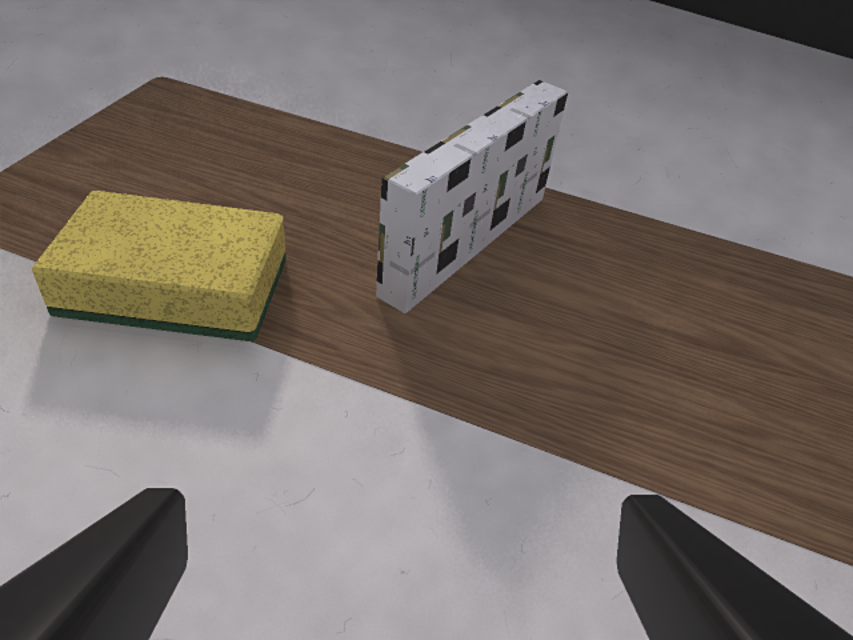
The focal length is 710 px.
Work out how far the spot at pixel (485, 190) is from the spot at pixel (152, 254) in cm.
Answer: 18.1
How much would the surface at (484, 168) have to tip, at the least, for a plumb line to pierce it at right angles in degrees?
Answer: 90
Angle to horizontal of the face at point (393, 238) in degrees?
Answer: 90
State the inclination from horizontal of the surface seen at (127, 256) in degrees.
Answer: 0
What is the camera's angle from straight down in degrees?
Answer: 46
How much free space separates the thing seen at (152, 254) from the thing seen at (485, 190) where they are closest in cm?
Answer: 5.6
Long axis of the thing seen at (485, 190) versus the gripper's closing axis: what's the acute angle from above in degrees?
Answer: 53
